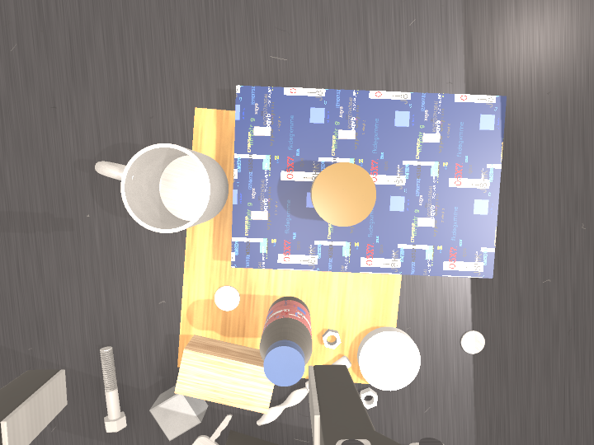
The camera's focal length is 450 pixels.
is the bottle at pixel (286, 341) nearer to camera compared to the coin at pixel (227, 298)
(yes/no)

Yes

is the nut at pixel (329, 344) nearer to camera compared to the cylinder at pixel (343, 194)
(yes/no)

No

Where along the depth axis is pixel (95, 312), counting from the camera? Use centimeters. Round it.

45 cm

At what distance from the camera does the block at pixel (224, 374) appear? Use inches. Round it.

16 in

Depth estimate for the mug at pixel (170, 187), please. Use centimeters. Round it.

43 cm

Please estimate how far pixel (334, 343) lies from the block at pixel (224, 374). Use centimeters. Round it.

11 cm

